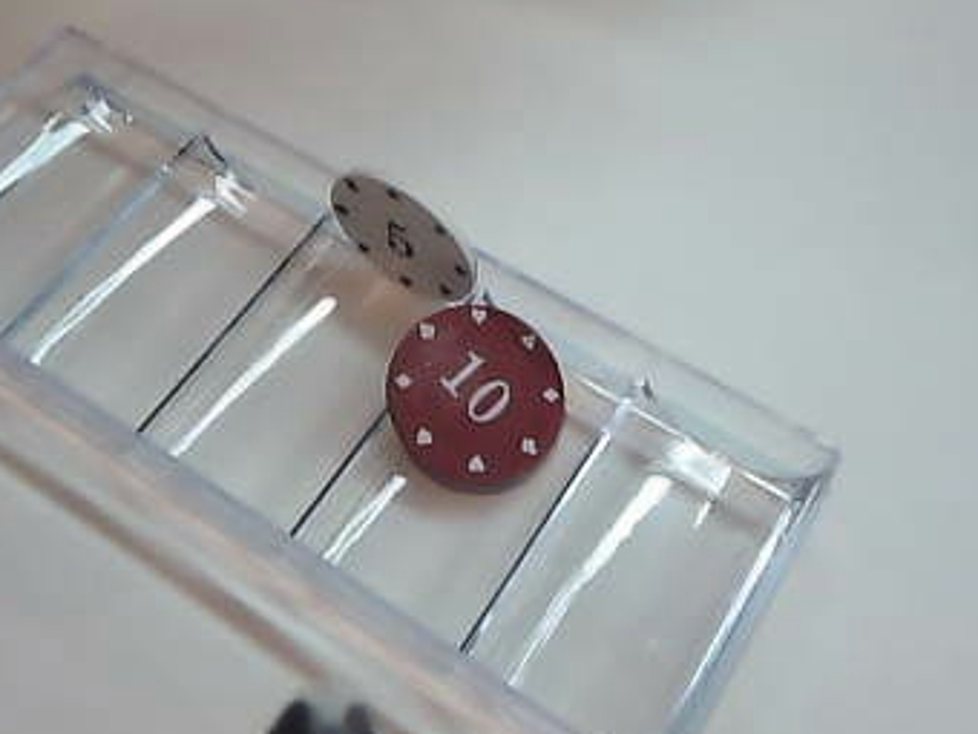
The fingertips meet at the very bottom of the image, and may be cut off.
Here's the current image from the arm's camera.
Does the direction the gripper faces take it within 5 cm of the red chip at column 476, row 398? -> No.
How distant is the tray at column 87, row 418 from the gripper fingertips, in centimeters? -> Roughly 20.5 cm.
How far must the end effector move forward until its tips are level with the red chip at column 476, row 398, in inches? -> Roughly 5.9 in.
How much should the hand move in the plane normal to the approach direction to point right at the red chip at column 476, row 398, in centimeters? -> Right: 1.2 cm, down: 9.7 cm.
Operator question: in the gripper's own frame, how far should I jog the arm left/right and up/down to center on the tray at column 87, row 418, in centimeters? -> Left: 7.4 cm, down: 11.0 cm.
